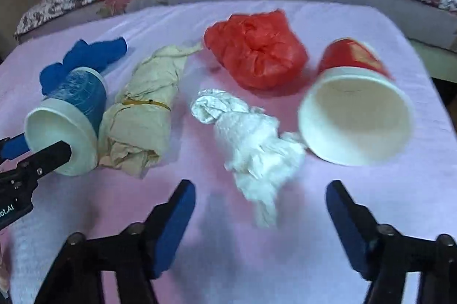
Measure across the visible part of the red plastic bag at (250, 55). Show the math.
Actual size ≈ 6.5 cm
Endpoints: (226, 70), (292, 31)
Size in the image = √((292 − 226)² + (70 − 31)²) = 77 px
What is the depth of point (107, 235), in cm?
11.8
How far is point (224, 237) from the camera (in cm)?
12.2
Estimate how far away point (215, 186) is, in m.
0.143
